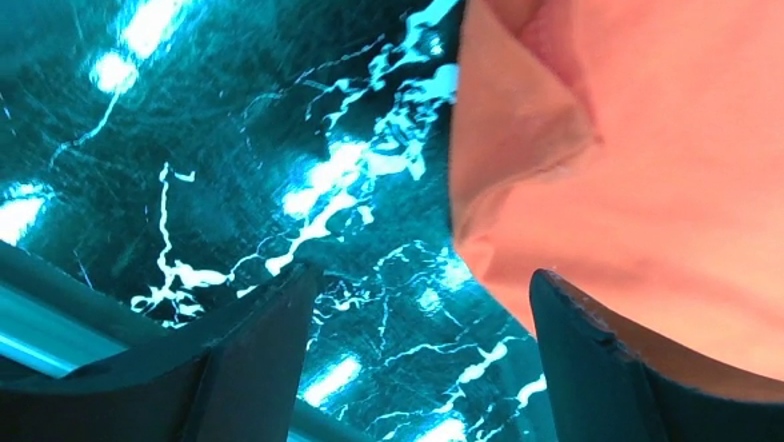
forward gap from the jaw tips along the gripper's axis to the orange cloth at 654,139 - 60 mm
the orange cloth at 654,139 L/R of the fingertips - Right
